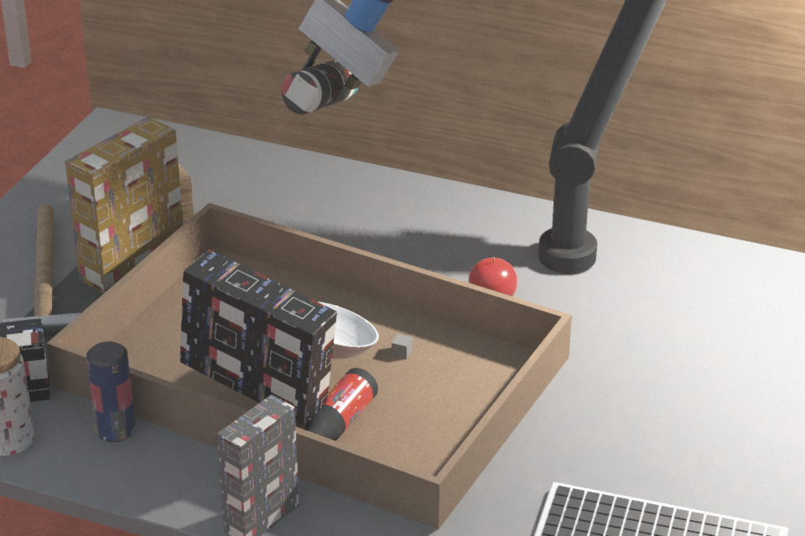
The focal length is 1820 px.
Is the spot at pixel 112,258 set back farther from the camera than the spot at pixel 99,127? Reply YES or NO. Answer: NO.
Is the box at 256,334 set back farther from the camera than the hammer at 45,276? Reply YES or NO. Answer: NO.
Is the spot at pixel 9,409 set back farther from the camera than the spot at pixel 202,177? Reply YES or NO. Answer: NO.
